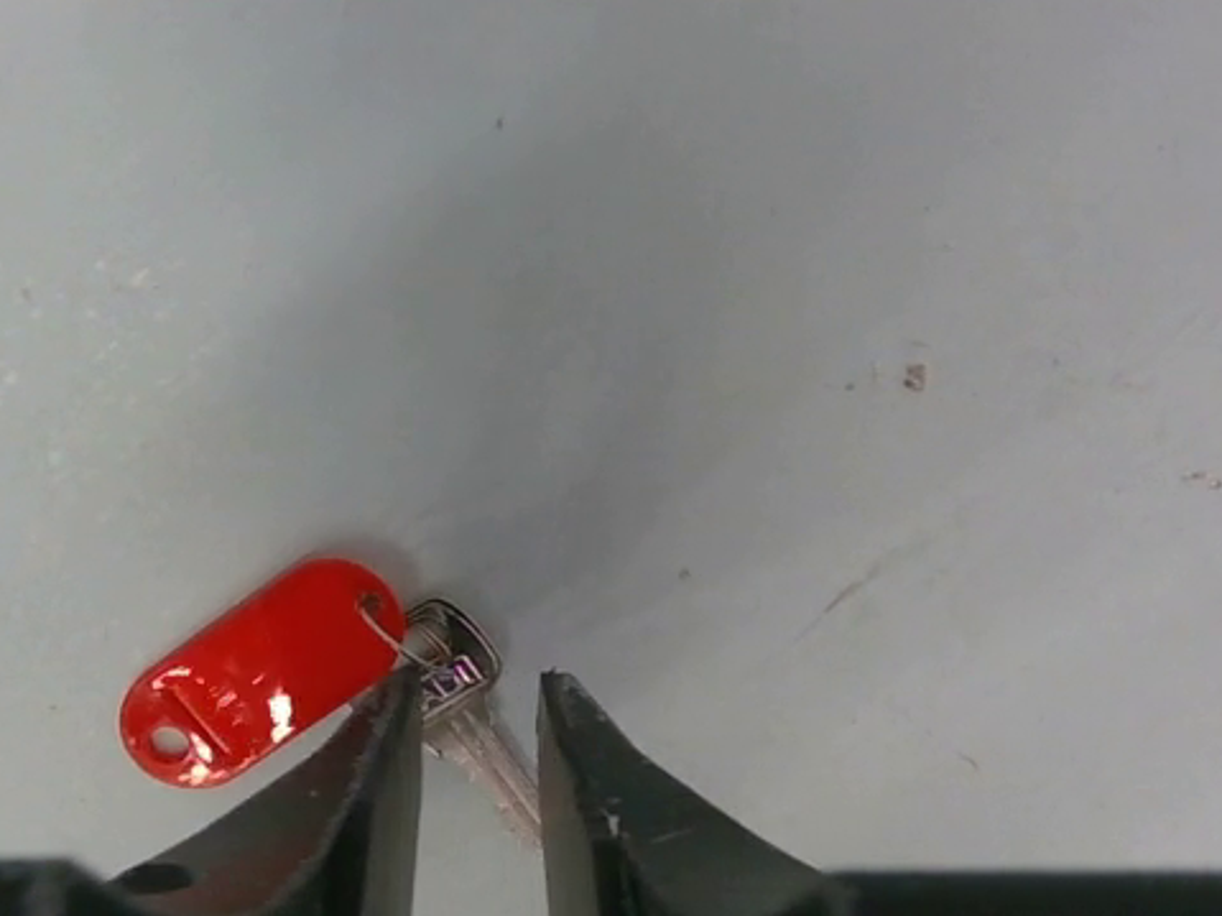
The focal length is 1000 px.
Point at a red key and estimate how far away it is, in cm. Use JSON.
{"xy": [297, 649], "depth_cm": 14.8}
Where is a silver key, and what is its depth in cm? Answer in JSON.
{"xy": [460, 662], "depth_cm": 15.4}
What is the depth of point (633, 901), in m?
0.070
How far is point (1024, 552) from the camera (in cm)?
16.8
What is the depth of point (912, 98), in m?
0.140
